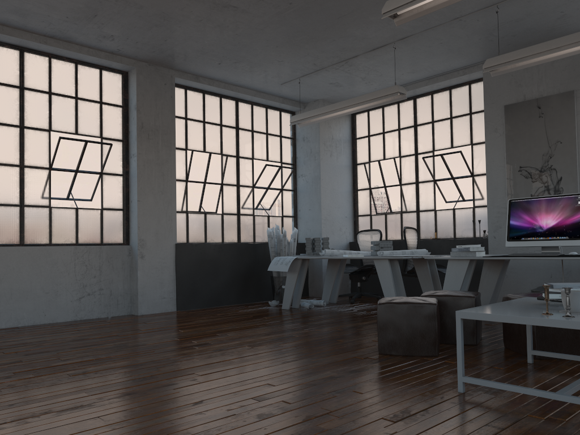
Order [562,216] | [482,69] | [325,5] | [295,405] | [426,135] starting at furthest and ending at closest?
1. [426,135]
2. [482,69]
3. [325,5]
4. [562,216]
5. [295,405]

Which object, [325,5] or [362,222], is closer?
[325,5]

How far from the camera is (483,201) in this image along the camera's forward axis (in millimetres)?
7090

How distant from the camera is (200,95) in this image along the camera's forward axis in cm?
741

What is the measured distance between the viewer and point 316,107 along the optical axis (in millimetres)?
8324

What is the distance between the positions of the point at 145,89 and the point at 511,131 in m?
4.77

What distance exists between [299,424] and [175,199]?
4906 mm

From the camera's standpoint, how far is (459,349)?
109 inches

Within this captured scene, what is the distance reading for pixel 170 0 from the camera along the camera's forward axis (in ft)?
16.1

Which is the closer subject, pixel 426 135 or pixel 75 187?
pixel 75 187

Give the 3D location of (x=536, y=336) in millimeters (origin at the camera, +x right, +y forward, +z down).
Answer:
(1713, 3494, 728)

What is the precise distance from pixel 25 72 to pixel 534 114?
20.1 feet

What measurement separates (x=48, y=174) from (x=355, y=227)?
4921mm

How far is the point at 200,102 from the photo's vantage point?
7.40 m

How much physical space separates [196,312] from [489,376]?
418 centimetres

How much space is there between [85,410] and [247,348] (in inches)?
67.3

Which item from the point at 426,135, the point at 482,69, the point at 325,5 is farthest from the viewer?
the point at 426,135

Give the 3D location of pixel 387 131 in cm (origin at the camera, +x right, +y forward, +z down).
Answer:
(160, 830, -165)

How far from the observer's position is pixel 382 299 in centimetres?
394

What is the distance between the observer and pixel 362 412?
2.46 m

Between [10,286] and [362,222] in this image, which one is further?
[362,222]

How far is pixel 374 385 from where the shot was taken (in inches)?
115

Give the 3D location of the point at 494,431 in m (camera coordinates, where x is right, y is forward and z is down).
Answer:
(0.88, 2.16, 0.86)
